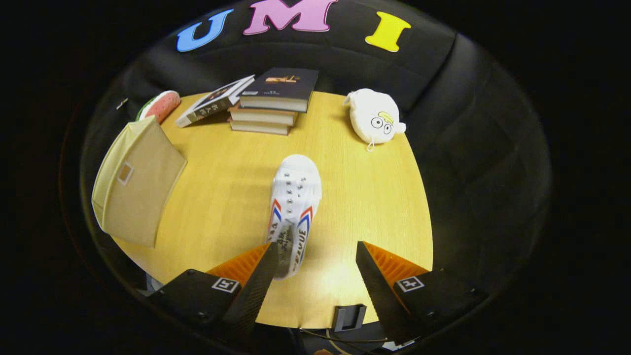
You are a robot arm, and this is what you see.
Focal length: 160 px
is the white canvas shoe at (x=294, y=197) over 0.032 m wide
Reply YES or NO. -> YES.
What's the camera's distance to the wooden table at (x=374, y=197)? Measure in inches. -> The z-distance from the camera to the wooden table at (x=374, y=197) is 12.8 in.
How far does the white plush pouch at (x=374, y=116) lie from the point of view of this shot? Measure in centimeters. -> From where the picture was taken, the white plush pouch at (x=374, y=116) is about 34.7 cm away.
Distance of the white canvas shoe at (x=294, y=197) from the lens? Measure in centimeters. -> The distance between the lens and the white canvas shoe at (x=294, y=197) is 25.4 cm.
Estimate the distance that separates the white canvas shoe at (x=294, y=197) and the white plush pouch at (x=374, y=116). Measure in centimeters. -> In the real scene, the white canvas shoe at (x=294, y=197) and the white plush pouch at (x=374, y=116) are separated by 29.2 cm, point to point.
